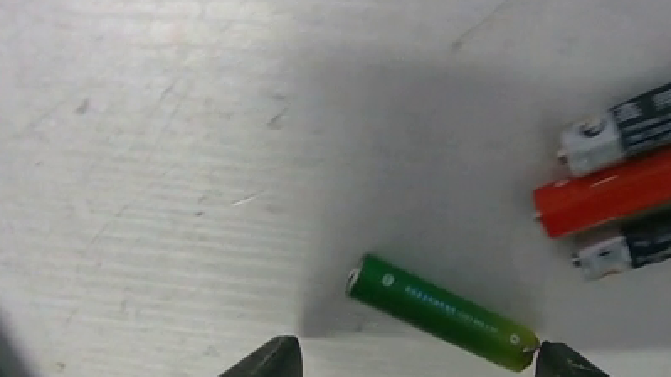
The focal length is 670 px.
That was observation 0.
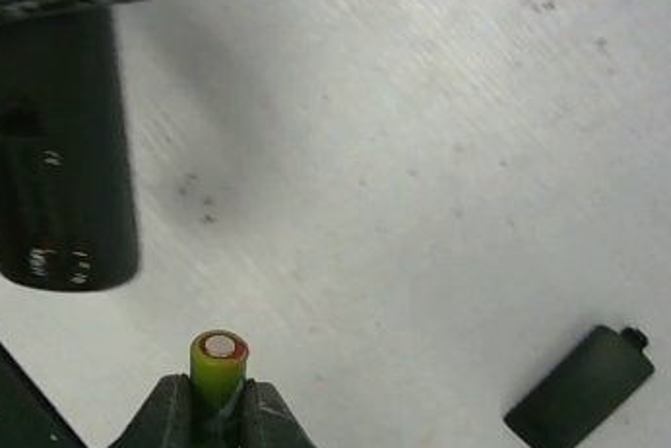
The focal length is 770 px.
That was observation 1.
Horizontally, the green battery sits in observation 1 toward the left.
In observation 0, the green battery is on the right.
